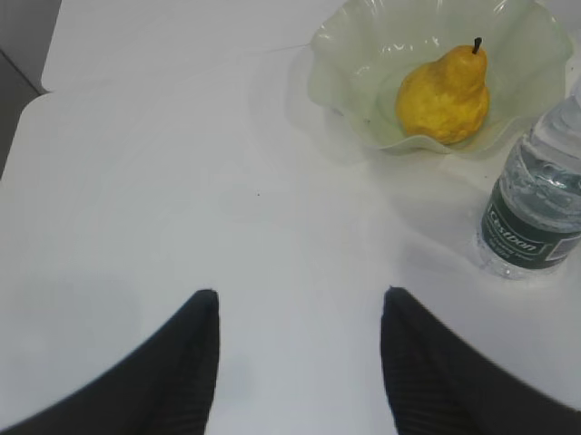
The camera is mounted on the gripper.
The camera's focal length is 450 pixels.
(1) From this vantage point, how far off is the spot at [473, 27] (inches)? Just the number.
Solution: 17.3
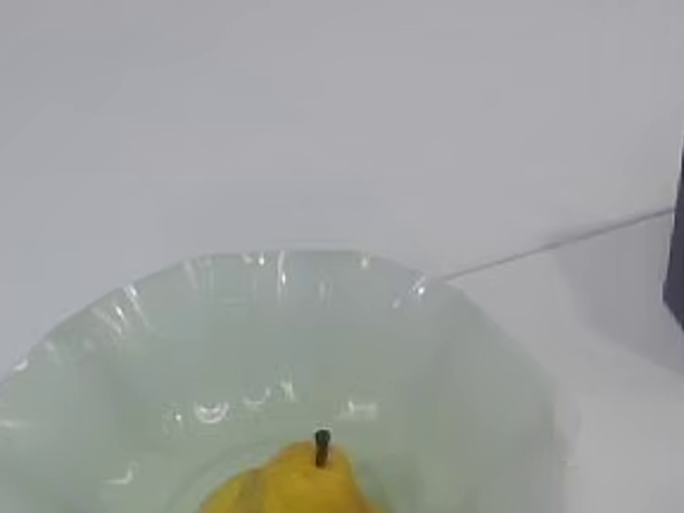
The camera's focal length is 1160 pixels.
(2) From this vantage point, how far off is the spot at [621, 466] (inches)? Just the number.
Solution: 18.3
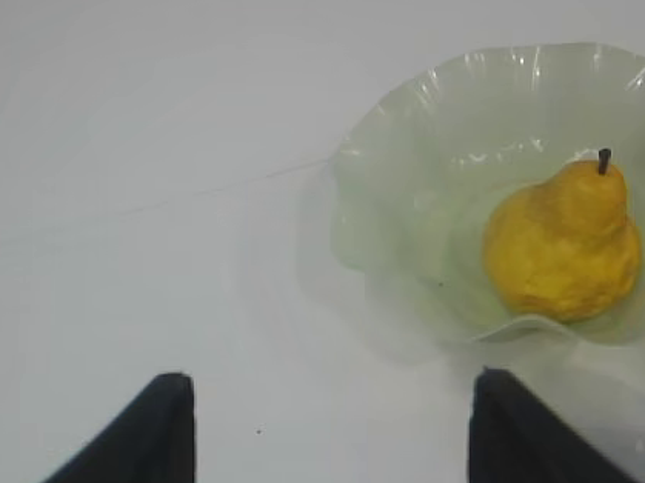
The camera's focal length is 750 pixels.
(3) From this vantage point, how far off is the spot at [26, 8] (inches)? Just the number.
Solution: 29.2
